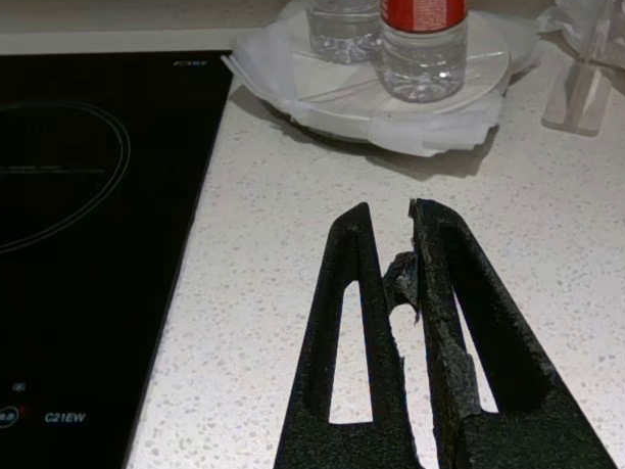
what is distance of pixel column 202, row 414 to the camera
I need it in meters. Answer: Roughly 0.343 meters.
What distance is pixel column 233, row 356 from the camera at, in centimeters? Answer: Roughly 36.9 centimeters.
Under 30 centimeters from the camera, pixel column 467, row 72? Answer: No.
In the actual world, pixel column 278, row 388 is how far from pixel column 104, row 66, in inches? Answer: Roughly 15.1 inches.
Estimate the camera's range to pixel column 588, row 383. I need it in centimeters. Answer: Roughly 33.7 centimeters.
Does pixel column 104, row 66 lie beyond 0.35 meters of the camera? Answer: Yes.
